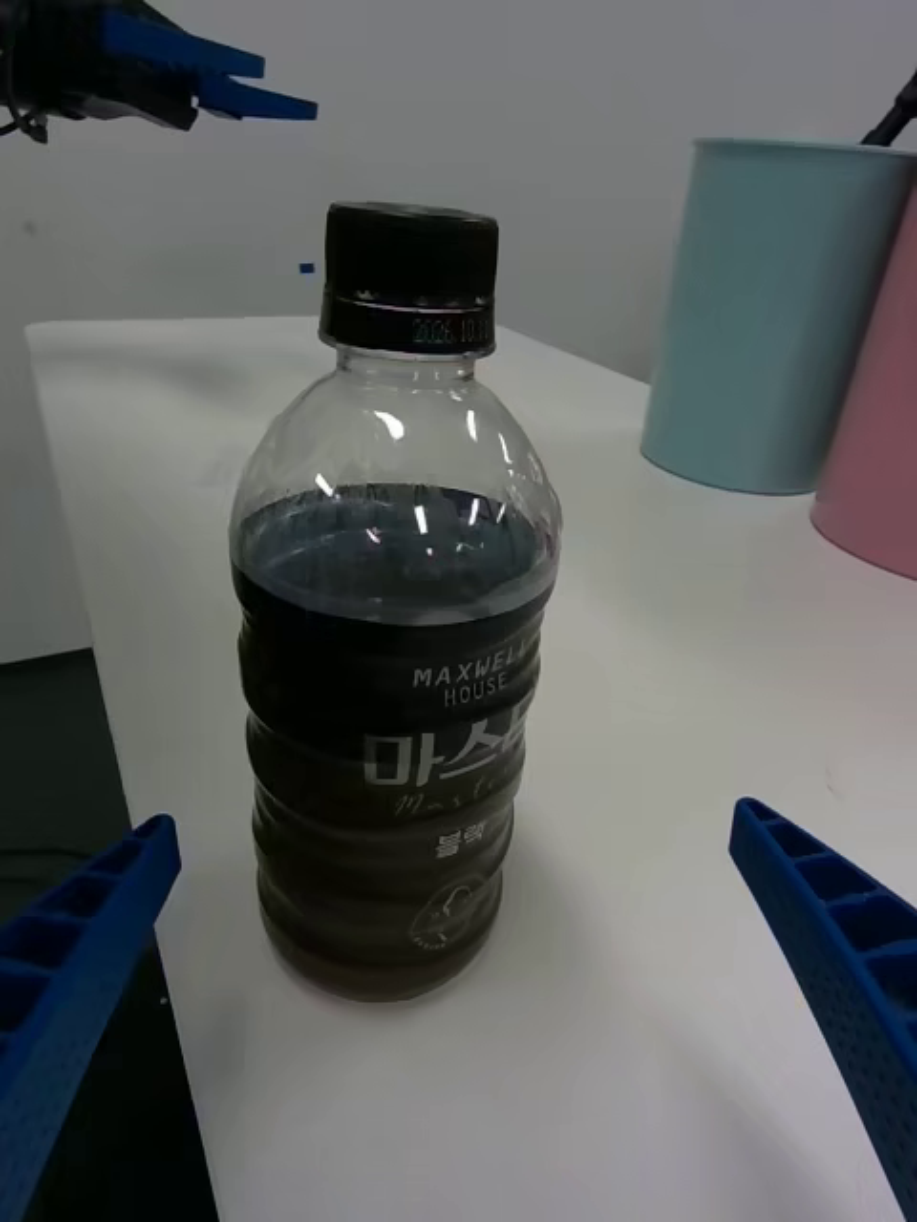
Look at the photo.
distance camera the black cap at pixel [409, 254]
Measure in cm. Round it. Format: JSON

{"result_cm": 12}

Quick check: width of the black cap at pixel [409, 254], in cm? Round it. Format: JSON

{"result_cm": 3}

